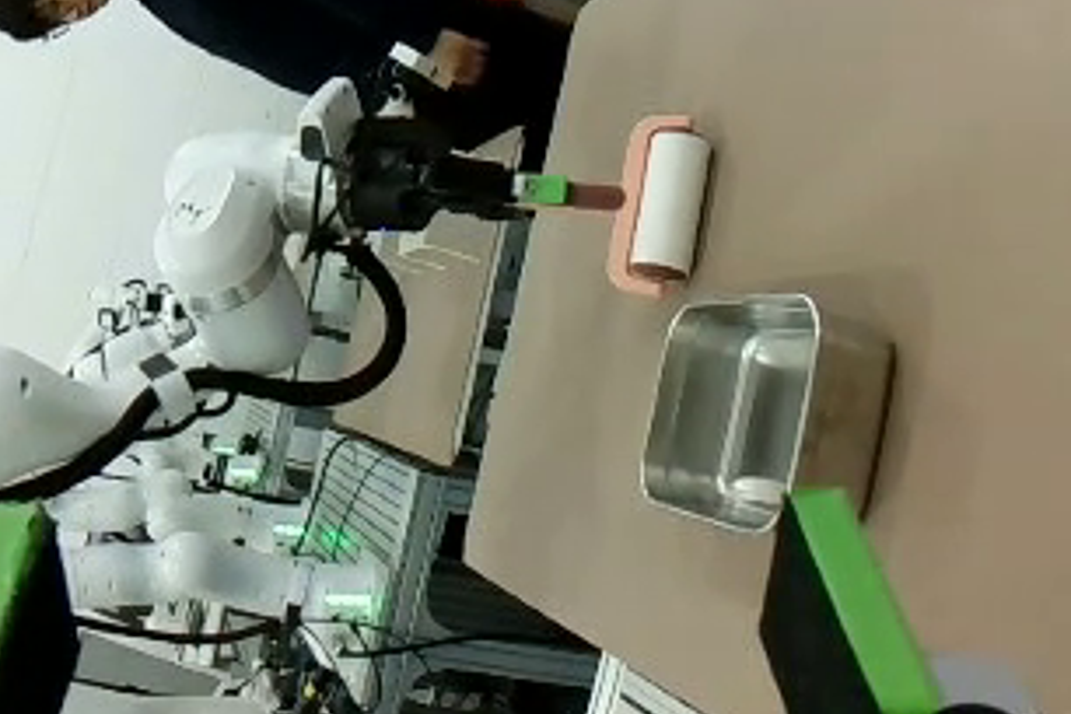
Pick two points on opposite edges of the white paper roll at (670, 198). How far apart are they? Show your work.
Physical size ≈ 10.8 cm
Endpoints: (658, 278), (681, 129)
Size in the image = sqrt((681 - 658)^2 + (278 - 129)^2) = 151 px
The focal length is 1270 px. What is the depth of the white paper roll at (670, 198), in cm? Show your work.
Distance from the camera = focal length * physical size / size in the image = 1270 * 10.8 / 151 = 90.8 cm
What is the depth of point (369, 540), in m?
2.310
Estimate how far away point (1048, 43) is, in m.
0.569
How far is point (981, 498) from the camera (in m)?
0.537
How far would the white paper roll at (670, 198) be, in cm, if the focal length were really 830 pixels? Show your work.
Distance from the camera = focal length * physical size / size in the image = 830 * 10.8 / 151 = 59.4 cm
